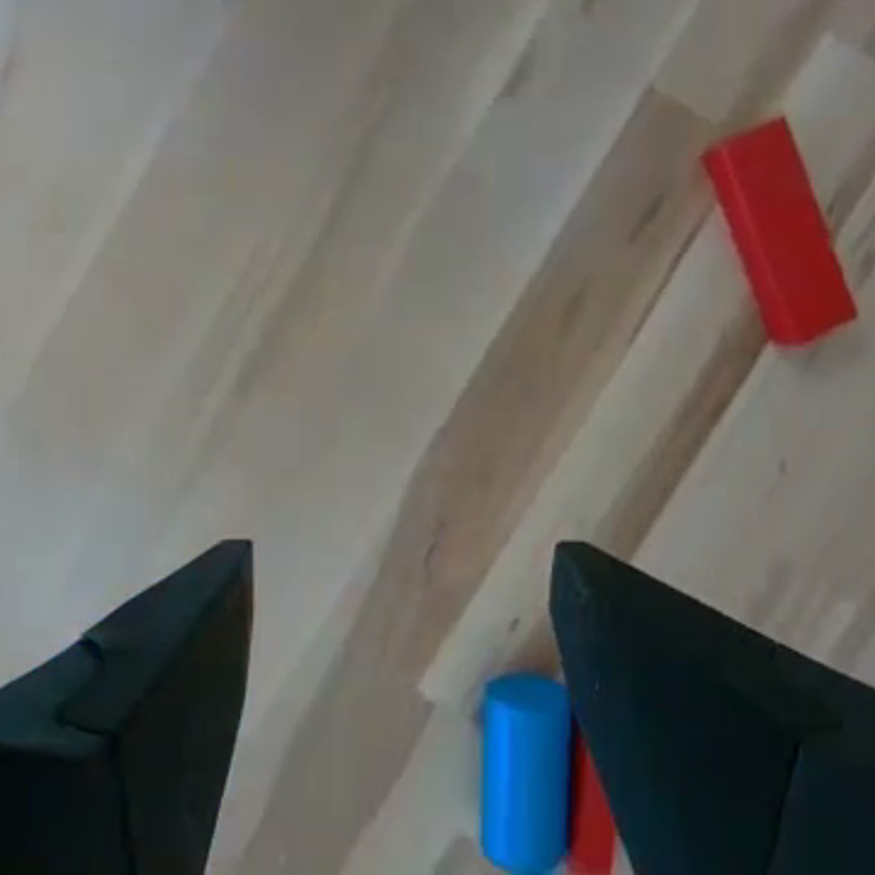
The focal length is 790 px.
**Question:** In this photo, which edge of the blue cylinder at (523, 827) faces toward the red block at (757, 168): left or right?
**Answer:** right

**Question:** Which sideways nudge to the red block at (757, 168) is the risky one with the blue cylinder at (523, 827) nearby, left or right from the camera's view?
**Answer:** left

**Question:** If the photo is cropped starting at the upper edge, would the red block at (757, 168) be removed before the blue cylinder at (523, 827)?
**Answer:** yes

